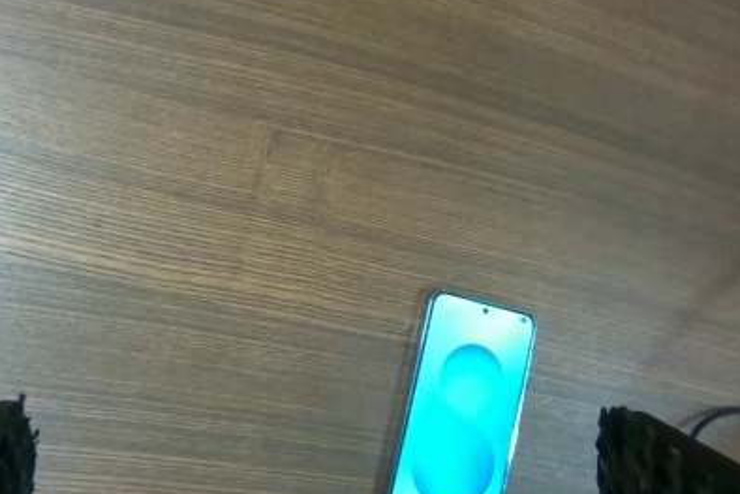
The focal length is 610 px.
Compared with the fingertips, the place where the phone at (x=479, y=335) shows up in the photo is higher.
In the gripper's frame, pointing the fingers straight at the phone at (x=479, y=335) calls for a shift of 9.0 cm right and 14.5 cm down.
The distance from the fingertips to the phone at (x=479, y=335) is 28.1 cm.
